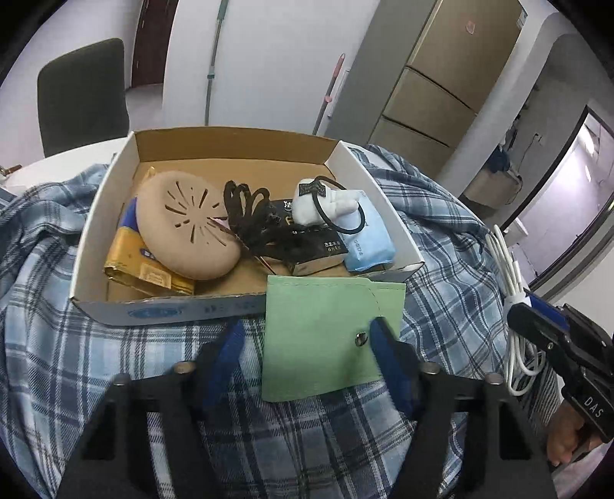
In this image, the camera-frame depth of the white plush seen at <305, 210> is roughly 0.17 m.
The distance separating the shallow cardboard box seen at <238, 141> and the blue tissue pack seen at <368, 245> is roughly 0.17 m.
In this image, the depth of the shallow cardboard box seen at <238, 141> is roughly 0.22 m.
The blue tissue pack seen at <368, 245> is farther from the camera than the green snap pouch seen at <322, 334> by 0.07 m.
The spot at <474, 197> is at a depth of 1.46 m.
